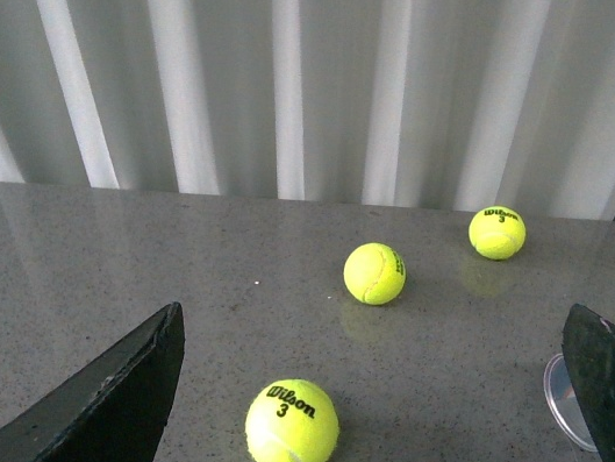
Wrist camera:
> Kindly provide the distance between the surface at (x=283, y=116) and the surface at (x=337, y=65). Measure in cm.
10.1 cm
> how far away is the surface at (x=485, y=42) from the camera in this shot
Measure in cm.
57.4 cm
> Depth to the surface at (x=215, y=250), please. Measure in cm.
59.5 cm
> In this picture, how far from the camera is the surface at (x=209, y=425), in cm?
38.0 cm
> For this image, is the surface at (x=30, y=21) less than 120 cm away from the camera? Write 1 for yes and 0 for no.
1
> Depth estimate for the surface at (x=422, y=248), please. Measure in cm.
61.3 cm
